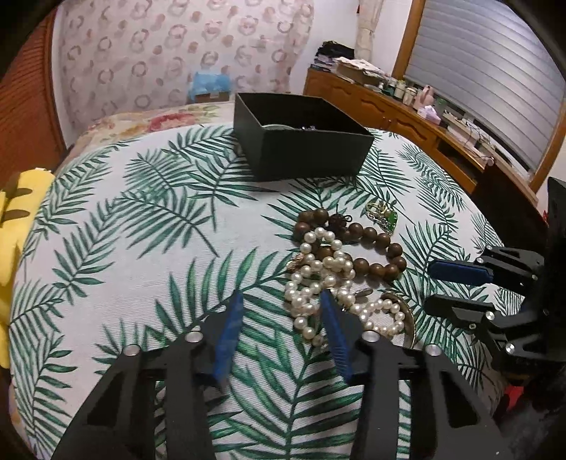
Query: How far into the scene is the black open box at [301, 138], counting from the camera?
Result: 177mm.
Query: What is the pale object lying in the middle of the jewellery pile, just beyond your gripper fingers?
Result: It is a string of white, pearl-like beads.
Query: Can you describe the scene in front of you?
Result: A table covered with a cloth holds an open container and a small pile of beaded jewellery. Robot gripper parts reach in from the bottom and right edges. Behind the table there is a patterned curtain and a wooden counter cluttered with small items.
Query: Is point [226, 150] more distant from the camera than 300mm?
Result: No.
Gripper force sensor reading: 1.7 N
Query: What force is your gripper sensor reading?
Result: My gripper force sensor is reading 1.7 N.
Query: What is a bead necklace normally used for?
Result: It is normally worn around the neck as decoration.
